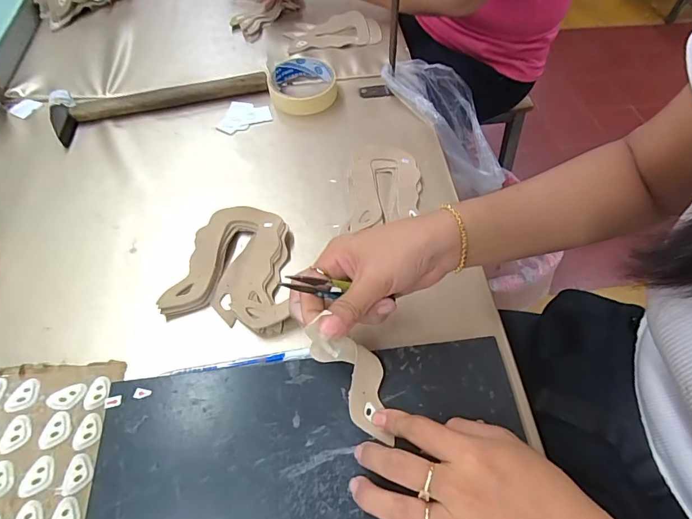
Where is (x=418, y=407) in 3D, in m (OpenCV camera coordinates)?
(0.055, 0.112, 0.320)

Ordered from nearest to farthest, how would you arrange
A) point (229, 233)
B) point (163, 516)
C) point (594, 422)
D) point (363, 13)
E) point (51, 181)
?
point (163, 516) → point (594, 422) → point (229, 233) → point (51, 181) → point (363, 13)

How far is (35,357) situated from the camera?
37.3 cm

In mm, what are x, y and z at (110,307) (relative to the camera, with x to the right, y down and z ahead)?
(-208, 42, 394)

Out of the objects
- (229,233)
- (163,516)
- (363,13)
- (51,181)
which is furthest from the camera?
(363,13)

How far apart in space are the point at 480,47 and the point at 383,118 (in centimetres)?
34.7

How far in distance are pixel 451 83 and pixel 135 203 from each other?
45.5cm

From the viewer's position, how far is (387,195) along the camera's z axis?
45.4 cm

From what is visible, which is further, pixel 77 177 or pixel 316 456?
pixel 77 177

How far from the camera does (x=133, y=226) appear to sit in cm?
44.3

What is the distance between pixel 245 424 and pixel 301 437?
1.66 inches

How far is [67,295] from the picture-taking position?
1.344 feet

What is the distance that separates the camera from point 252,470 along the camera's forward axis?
0.300 metres

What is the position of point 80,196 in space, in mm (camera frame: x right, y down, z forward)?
(-277, -66, 468)

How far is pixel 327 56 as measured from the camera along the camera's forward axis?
1.954 ft

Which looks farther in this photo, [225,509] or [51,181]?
[51,181]

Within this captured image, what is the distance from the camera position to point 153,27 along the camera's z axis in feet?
2.120

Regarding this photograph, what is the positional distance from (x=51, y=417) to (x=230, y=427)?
13.5 centimetres

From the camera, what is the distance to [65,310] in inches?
15.72

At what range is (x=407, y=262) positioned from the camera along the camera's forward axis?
0.296 meters

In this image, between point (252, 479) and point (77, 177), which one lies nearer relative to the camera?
point (252, 479)

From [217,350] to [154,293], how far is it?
3.39 inches

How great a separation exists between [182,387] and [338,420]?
122 mm
